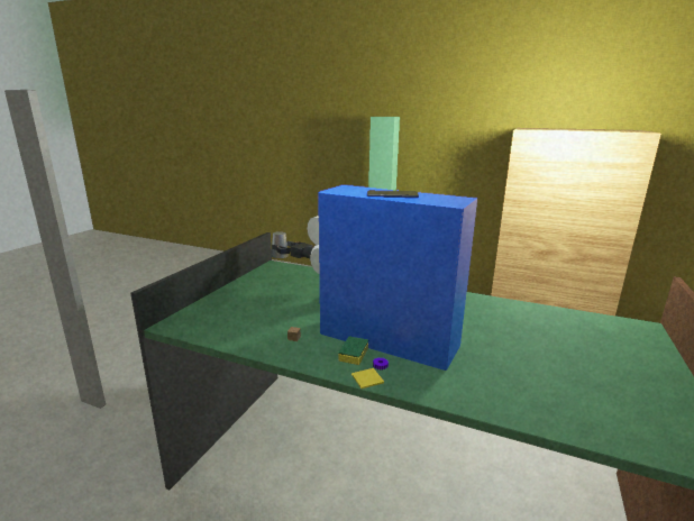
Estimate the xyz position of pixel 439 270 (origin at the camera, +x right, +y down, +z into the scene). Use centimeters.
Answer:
(25.2, 2.7, 113.1)

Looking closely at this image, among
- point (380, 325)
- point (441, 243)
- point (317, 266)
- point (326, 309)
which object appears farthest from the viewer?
point (317, 266)

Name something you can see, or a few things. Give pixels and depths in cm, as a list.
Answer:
- tile (367, 378): 116.2 cm
- sponge (353, 350): 125.1 cm

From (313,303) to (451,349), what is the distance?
602 mm

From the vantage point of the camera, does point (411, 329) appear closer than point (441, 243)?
No

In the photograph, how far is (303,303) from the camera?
1629mm

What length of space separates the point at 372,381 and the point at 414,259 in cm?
35.7

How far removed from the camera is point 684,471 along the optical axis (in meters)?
0.88

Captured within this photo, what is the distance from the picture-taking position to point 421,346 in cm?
122.8

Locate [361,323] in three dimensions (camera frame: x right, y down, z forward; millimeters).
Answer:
(45, 201, 1312)

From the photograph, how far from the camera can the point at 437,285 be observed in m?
1.15

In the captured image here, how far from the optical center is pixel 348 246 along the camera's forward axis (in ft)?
4.10

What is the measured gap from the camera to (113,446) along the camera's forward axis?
6.112ft

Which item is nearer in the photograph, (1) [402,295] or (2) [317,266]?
(1) [402,295]

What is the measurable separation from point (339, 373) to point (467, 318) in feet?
1.91

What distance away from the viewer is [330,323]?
4.500 ft

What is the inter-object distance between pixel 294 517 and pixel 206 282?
0.95m

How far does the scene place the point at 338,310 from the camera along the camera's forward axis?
4.394 feet
